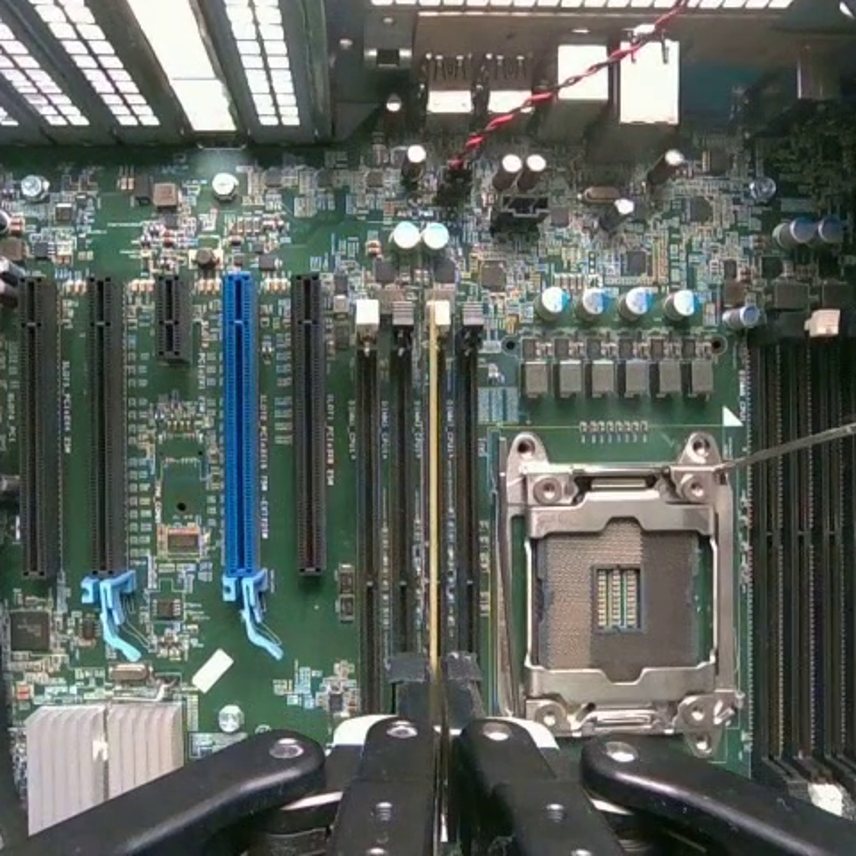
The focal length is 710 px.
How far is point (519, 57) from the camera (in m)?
0.206
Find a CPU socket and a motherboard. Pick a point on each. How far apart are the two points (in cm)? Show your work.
CPU socket: pixel (626, 544), depth ≈ 22.0 cm
Motherboard: pixel (357, 405), depth ≈ 21.8 cm
Offset in the image plane ≈ 9.5 cm
Depth offset = 22.0 - 21.8 = 0.2 cm
Distance = sqrt(offset in the image plane^2 + depth offset^2) = sqrt(9.5^2 + 0.2^2) = 9.5 cm
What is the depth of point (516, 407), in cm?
22.2
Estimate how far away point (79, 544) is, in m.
0.217
